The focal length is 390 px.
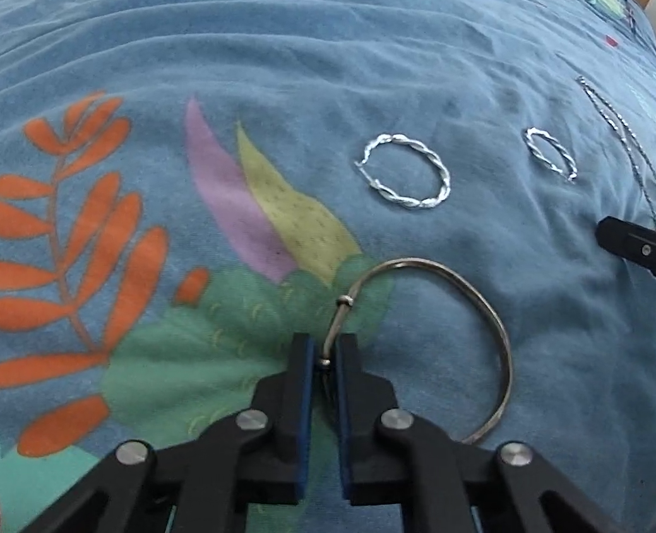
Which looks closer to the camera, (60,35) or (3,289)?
(3,289)

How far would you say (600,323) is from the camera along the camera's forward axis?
13.7cm

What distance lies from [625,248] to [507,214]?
0.238ft

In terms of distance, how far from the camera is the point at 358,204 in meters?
0.142

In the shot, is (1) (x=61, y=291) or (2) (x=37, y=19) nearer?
(1) (x=61, y=291)

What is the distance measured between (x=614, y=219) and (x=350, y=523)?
187 millimetres

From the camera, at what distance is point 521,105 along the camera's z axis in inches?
8.07

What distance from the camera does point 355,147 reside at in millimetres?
154

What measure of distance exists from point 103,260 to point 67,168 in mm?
48

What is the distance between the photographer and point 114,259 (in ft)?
0.373

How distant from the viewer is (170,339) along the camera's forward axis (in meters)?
0.107

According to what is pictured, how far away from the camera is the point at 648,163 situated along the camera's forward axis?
0.731 ft

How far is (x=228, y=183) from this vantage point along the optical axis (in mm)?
134

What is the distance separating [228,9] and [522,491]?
25.2 cm

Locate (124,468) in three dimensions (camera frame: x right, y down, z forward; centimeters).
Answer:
(-3.9, 4.0, 6.0)

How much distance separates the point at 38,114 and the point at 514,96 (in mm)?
268

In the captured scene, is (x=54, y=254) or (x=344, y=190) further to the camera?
(x=344, y=190)

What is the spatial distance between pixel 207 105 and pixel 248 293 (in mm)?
86

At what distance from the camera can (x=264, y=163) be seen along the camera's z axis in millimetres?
141

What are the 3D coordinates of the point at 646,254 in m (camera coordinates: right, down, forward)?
(0.155, -0.003, 0.141)

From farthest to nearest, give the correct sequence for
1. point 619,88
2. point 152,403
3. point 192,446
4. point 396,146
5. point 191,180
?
point 619,88
point 396,146
point 191,180
point 152,403
point 192,446

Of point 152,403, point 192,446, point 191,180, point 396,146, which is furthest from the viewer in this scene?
point 396,146

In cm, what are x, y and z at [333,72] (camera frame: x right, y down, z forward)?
(0.3, -9.6, 17.5)
